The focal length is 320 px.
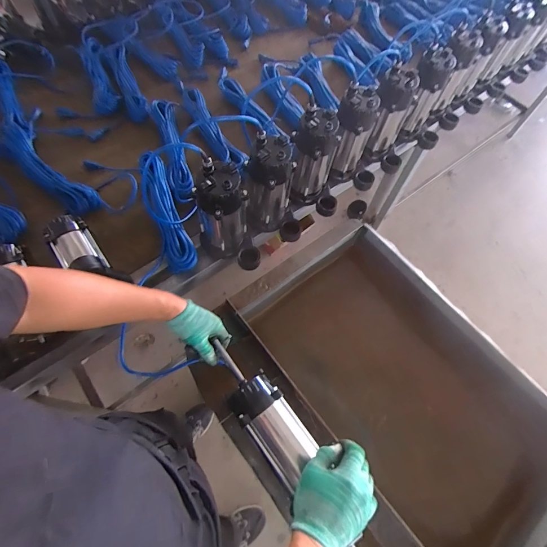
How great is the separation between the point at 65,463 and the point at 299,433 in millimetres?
402

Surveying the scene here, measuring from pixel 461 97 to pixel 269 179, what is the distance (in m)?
0.84

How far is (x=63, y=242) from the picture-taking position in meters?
0.70

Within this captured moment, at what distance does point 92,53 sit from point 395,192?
1197 mm

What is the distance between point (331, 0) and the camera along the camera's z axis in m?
1.29

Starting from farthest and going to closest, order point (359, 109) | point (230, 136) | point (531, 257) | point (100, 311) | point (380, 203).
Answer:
point (531, 257) > point (380, 203) > point (230, 136) > point (359, 109) > point (100, 311)

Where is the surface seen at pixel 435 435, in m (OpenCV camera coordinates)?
(0.385, 0.385, 0.768)

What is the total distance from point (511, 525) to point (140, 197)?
3.724 feet

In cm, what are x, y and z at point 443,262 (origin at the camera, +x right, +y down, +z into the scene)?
(94.3, -6.1, 178.8)

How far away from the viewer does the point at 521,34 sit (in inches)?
39.31

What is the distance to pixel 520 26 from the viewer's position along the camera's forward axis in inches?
37.77

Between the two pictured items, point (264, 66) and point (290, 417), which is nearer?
point (290, 417)

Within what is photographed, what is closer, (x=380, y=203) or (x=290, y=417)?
(x=290, y=417)

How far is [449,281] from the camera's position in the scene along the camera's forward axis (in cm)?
174.7

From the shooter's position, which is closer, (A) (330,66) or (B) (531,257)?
(A) (330,66)

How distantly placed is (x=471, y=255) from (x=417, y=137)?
1060mm

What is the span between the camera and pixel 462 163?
2.15 metres

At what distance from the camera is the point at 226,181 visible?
60.4cm

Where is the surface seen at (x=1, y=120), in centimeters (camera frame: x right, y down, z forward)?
(-75.0, -42.0, 88.8)

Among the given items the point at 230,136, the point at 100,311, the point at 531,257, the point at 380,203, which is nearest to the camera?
the point at 100,311

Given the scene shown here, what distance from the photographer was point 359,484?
43.8 centimetres

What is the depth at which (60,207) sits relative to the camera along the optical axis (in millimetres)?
881

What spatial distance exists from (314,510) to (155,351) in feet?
3.85
